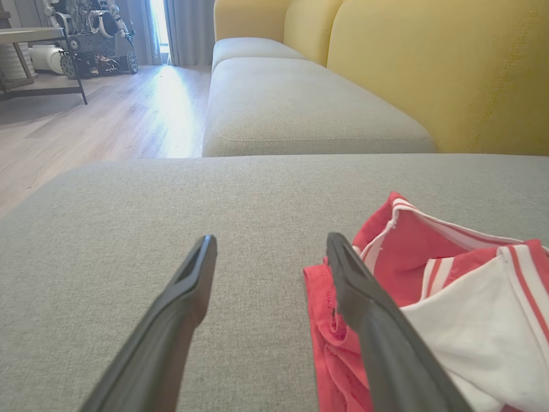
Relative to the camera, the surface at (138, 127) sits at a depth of 159.4 cm.
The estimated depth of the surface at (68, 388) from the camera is 16.1 cm.
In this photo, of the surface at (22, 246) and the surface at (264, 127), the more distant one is the surface at (264, 127).
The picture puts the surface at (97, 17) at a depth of 264.1 cm.
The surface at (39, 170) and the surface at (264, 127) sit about 107.7 cm from each other.
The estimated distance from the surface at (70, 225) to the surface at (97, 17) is 332.7 cm.
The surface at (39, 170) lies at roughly 112.8 cm from the camera.
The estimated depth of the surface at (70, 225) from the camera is 29.0 cm.
